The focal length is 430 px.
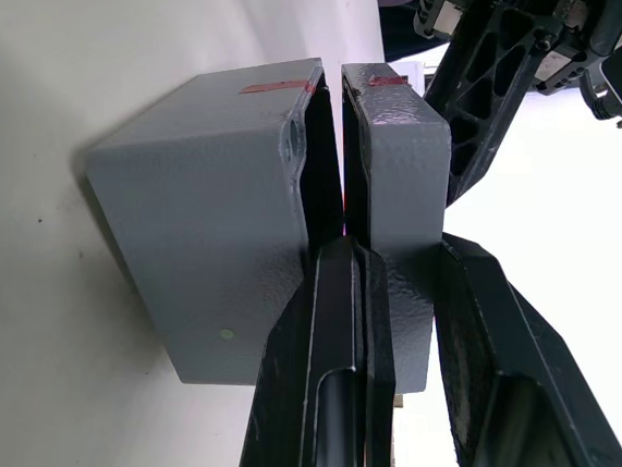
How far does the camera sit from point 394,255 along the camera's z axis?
8.7 centimetres

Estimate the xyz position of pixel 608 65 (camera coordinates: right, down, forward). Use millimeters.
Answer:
(107, -60, 147)

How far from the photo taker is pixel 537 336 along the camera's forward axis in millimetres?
63

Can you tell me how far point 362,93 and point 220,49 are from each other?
0.225 feet

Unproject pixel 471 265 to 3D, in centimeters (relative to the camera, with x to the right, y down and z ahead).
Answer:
(2.9, 0.6, 7.6)

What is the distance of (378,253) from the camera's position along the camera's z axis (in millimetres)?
87

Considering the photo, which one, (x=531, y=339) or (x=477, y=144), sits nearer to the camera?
(x=531, y=339)

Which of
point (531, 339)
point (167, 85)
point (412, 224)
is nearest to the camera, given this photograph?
point (531, 339)

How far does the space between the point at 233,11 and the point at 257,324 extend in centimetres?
11.9

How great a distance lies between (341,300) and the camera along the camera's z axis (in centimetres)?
6.9

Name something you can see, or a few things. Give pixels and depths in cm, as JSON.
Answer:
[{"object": "box", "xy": [209, 224], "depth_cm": 8.7}]

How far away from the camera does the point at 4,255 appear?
6.8 centimetres

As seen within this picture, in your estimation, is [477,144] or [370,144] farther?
[477,144]

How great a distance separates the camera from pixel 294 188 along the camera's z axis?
8.3 centimetres

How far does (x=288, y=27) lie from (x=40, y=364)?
0.207m

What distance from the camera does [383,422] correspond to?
0.206 ft

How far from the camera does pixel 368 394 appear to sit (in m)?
0.062

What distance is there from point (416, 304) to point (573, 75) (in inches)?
4.15
